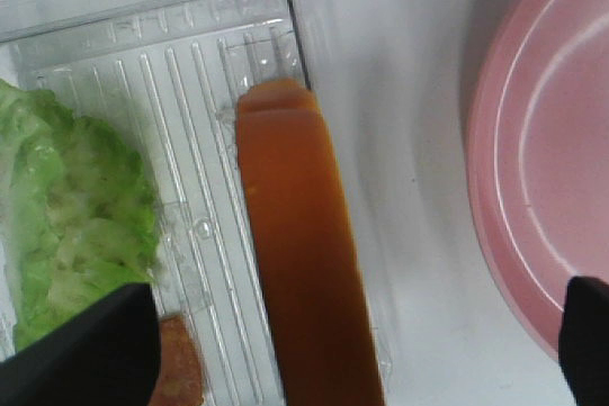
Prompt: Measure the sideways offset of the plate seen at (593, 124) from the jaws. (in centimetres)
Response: right: 9.7 cm

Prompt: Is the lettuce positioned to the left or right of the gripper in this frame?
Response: left

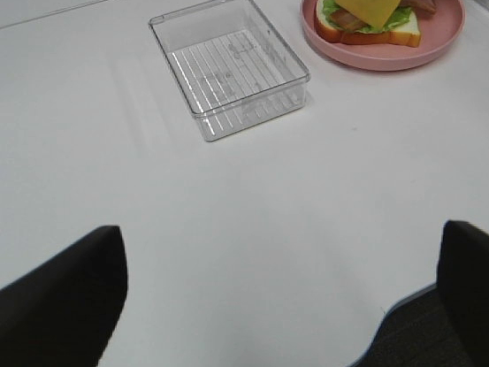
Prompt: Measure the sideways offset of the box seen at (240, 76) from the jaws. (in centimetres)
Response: left: 4.4 cm

